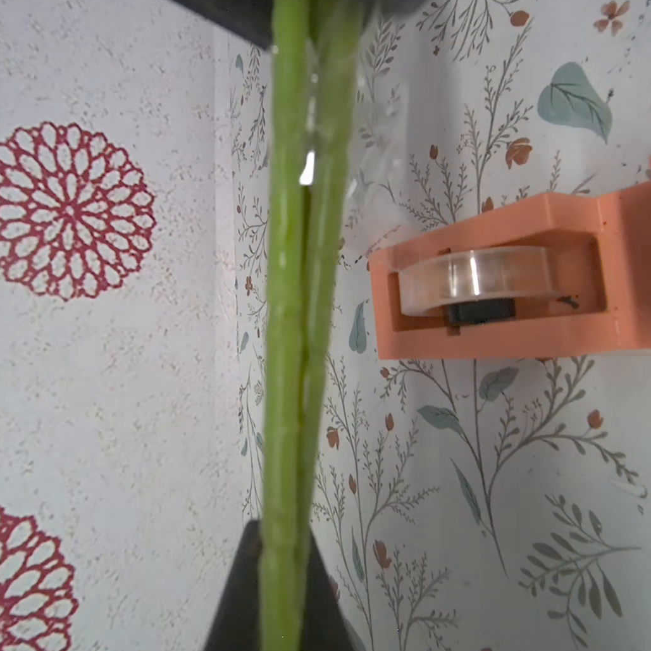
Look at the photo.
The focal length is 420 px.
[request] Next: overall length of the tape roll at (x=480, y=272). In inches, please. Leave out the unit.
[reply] 1.9
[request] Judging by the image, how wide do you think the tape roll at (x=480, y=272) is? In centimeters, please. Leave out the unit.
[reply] 1.4
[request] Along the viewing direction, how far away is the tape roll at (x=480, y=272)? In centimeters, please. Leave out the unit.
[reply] 12.7
